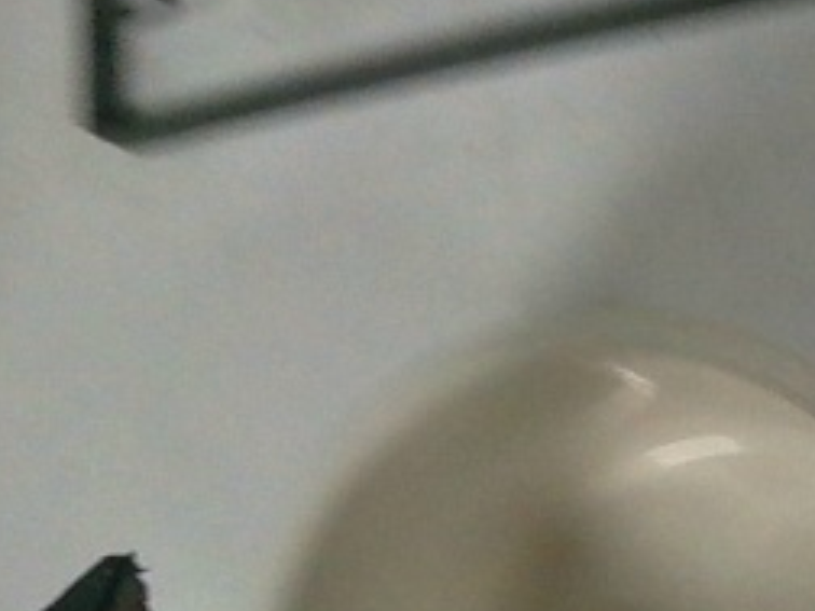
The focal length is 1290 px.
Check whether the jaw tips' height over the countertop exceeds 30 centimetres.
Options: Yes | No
No
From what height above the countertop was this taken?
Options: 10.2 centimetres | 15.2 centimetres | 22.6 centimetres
22.6 centimetres
